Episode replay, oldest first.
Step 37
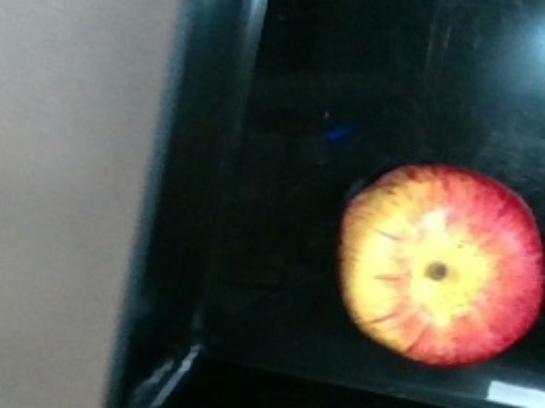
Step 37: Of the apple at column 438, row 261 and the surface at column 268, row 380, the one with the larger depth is the surface at column 268, row 380.
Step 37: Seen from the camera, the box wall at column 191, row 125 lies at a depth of 0.25 meters.
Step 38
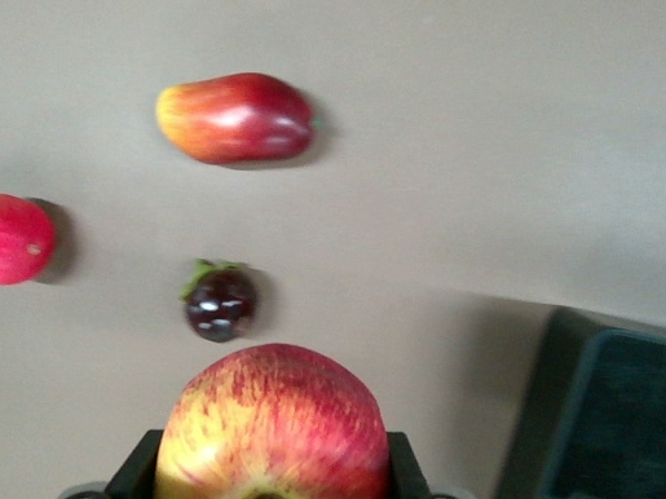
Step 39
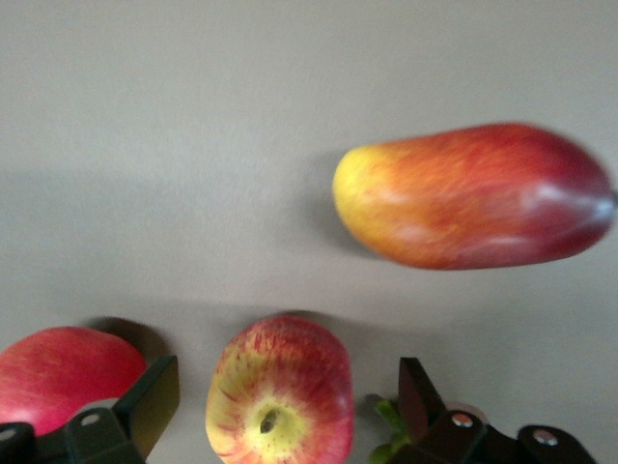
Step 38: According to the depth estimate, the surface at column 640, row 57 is 0.37 meters from the camera.
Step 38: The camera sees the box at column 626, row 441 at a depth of 0.40 meters.
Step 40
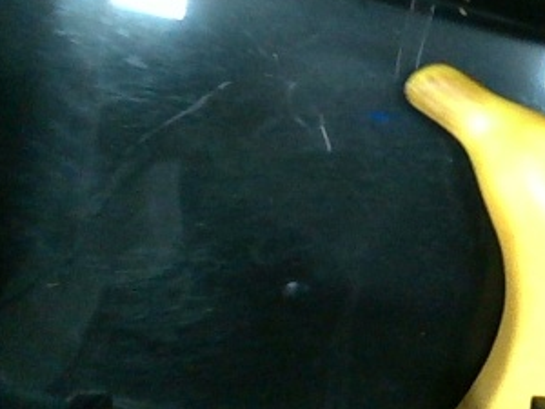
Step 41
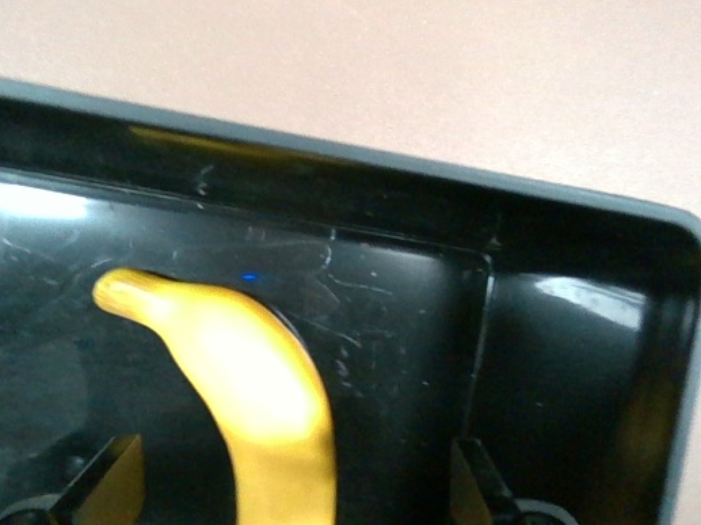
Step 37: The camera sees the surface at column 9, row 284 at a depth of 0.34 meters.
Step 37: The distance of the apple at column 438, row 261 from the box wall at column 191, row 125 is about 0.09 meters.
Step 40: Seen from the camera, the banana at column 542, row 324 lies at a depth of 0.20 meters.
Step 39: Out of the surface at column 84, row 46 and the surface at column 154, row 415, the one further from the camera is the surface at column 84, row 46.
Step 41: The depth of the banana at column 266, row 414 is 0.16 meters.
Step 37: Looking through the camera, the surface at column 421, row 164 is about 0.32 meters away.
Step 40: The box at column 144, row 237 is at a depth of 0.26 meters.
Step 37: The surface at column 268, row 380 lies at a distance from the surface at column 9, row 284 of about 0.11 meters.
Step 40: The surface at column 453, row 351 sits 0.24 meters from the camera.
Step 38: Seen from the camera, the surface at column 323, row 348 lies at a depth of 0.42 meters.
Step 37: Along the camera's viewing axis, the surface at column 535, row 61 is 0.31 meters out.
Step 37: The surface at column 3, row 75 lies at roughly 0.33 meters from the camera.
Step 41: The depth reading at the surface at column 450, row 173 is 0.11 meters.
